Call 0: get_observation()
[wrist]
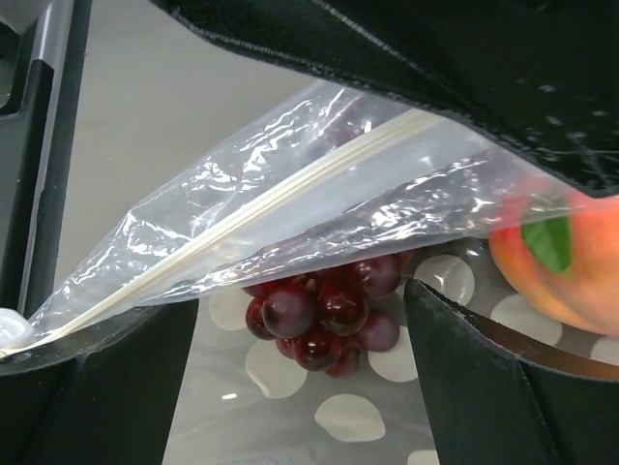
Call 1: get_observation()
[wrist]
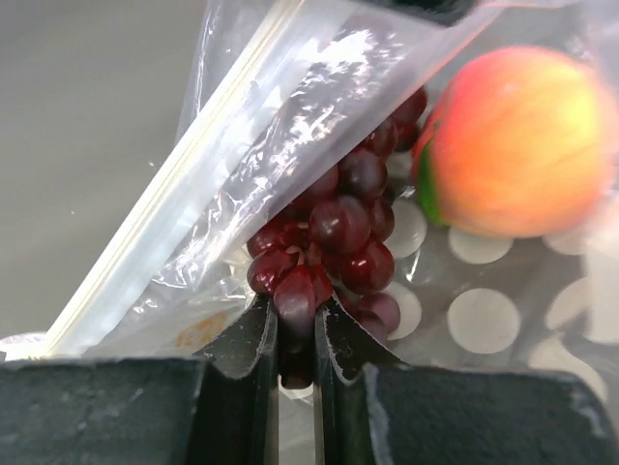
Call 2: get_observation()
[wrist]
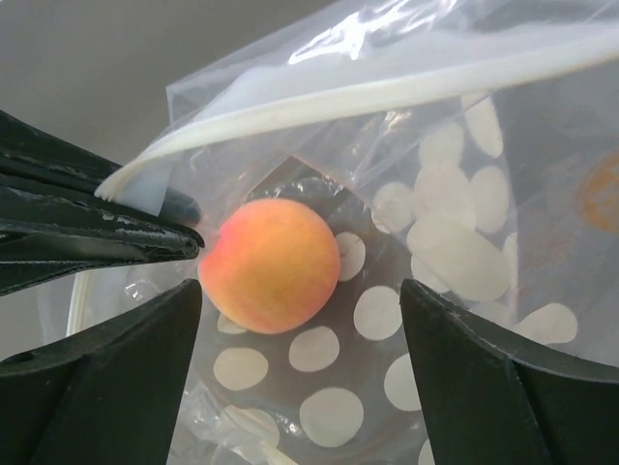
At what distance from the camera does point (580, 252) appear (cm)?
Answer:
21.8 centimetres.
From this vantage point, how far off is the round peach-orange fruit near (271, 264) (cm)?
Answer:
I'd estimate 19.4 centimetres.
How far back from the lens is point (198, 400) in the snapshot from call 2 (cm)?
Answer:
About 23.0 centimetres from the camera.
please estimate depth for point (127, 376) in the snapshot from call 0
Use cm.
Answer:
I'd say 9.0 centimetres.
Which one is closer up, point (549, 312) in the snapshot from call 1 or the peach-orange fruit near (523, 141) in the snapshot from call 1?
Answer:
the peach-orange fruit near (523, 141) in the snapshot from call 1
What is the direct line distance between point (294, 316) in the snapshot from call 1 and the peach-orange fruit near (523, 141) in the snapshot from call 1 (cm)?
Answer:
Close to 10.0 centimetres.
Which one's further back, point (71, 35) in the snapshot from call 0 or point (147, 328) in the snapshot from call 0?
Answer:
Point (71, 35) in the snapshot from call 0 is the farther one.
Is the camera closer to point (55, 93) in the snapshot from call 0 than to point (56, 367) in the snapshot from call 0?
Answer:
No
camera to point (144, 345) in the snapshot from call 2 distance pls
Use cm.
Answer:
Roughly 9.6 centimetres from the viewpoint.
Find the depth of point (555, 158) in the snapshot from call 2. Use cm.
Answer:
I'd say 23.9 centimetres.
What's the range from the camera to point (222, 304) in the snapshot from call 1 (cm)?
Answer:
16.8 centimetres.
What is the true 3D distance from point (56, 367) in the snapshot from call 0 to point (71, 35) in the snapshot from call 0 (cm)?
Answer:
About 34.1 centimetres, straight-line.
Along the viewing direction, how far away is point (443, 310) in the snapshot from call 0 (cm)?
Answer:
Roughly 10.8 centimetres.
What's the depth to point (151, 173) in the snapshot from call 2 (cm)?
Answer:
Estimated at 8.3 centimetres.
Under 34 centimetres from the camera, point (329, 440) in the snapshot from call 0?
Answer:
Yes
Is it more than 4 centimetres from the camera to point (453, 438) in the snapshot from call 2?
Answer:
Yes
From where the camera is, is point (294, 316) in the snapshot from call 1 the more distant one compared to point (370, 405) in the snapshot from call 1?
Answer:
Yes
